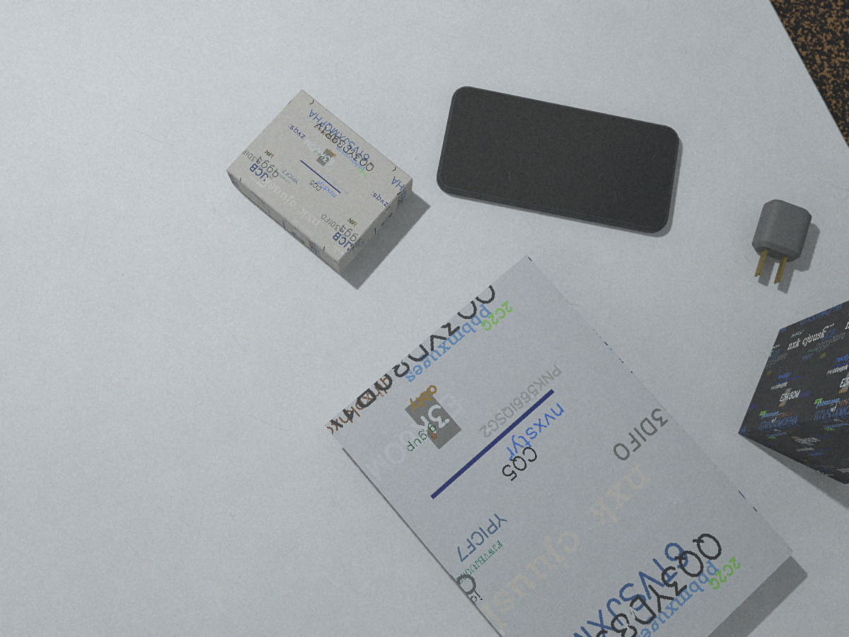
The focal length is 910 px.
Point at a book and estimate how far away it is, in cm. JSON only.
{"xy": [555, 476], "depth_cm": 51.8}
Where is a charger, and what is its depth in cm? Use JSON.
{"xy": [780, 233], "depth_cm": 55.8}
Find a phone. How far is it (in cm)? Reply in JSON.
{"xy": [558, 159], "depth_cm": 57.2}
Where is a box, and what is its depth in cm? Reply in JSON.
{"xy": [320, 180], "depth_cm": 54.2}
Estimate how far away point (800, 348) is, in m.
0.516
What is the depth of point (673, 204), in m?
0.578
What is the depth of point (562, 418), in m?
0.525
